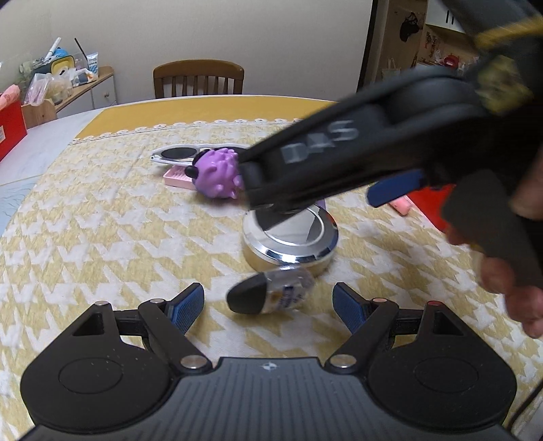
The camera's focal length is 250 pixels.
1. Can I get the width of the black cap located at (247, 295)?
Close to 21 mm.
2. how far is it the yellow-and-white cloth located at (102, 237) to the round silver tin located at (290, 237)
Straight line: 170 mm.
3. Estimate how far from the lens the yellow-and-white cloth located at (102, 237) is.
Depth: 198 mm.
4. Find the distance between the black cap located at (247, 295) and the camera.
The black cap located at (247, 295) sits about 130 mm away.
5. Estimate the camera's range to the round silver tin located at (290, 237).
The round silver tin located at (290, 237) sits about 187 mm away.
